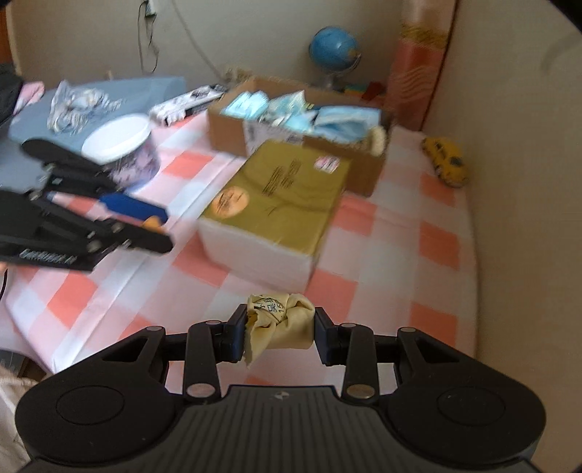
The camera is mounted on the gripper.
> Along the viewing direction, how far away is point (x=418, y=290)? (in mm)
237
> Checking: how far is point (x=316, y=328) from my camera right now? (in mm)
125
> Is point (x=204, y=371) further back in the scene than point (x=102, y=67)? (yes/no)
No.
